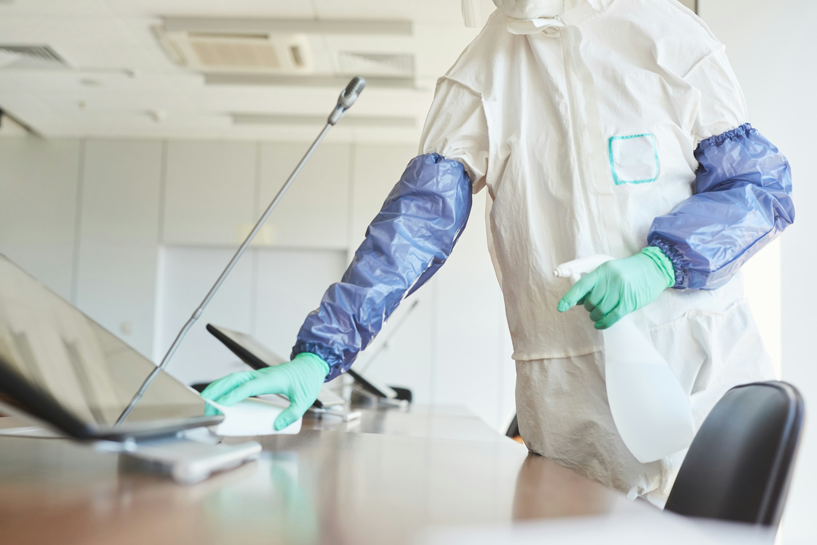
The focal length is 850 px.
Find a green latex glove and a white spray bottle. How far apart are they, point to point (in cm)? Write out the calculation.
Green latex glove: at (273, 381), depth ≈ 103.1 cm
White spray bottle: at (639, 384), depth ≈ 102.8 cm
Offset in the image plane ≈ 44.5 cm
Depth offset = 103.1 − 102.8 = 0.3 cm
Straight-line distance = √(offset in the image plane² + depth offset²) = √(44.5² + 0.3²) = 44.5 cm
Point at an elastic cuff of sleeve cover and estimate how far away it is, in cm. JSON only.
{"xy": [726, 137], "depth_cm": 115.2}
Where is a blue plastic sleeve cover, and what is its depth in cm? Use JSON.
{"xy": [389, 259], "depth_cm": 118.5}
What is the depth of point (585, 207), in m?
1.147
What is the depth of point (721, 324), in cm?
111.8
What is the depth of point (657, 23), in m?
1.175
